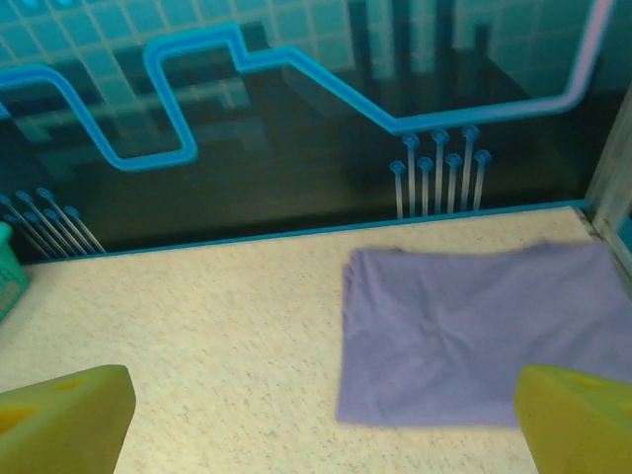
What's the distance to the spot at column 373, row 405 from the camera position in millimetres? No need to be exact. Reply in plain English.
Along the camera's viewing axis, the spot at column 373, row 405 is 388 millimetres out.
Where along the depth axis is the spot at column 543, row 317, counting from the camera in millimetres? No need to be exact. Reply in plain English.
The z-distance from the camera to the spot at column 543, row 317 is 409 millimetres.
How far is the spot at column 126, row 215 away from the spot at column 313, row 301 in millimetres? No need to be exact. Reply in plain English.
A straight line from the spot at column 126, row 215 to the spot at column 313, row 301 would be 329 millimetres long.
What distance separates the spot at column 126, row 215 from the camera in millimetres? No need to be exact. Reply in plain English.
The spot at column 126, row 215 sits 598 millimetres from the camera.
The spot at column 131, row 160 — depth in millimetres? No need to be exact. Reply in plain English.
The estimated depth of the spot at column 131, row 160 from the camera is 526 millimetres.
